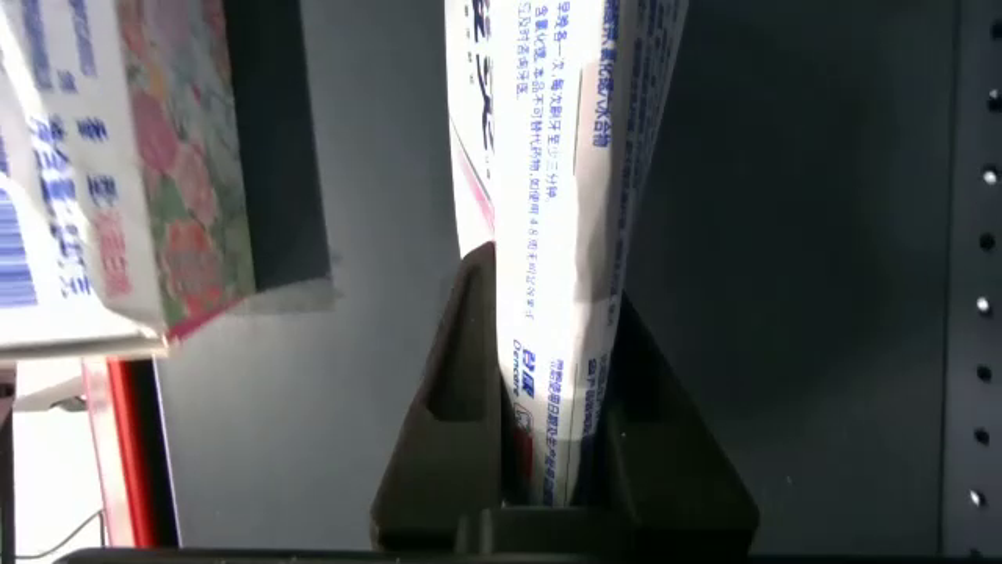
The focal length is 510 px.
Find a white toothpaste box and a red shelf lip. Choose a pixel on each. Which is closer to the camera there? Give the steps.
White toothpaste box: pixel (127, 265), depth: about 9.8 cm
Red shelf lip: pixel (105, 378), depth: about 15.9 cm
Depths: 9.8 < 15.9
Answer: white toothpaste box
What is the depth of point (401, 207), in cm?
16.7
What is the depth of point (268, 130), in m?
0.159
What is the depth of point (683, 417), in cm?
7.8
